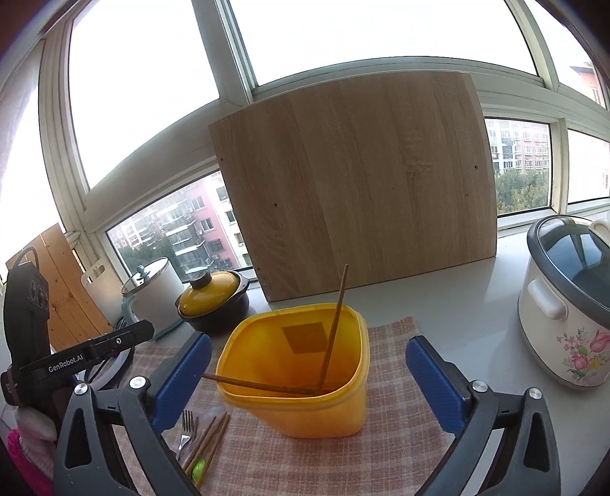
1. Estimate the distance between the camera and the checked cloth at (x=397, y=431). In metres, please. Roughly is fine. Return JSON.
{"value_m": 0.21}
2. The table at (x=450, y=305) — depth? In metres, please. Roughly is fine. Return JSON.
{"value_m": 0.36}
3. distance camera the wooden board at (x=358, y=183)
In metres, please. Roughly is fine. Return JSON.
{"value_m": 0.40}
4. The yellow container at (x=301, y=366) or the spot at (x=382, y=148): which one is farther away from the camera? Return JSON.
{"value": "spot at (x=382, y=148)"}
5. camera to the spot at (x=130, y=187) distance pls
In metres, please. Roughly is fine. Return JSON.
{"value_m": 0.48}
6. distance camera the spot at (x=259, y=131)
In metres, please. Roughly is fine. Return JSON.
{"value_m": 0.38}
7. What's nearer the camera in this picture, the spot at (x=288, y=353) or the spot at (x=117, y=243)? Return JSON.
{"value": "spot at (x=288, y=353)"}
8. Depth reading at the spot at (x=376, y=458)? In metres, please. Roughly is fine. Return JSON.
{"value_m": 0.19}
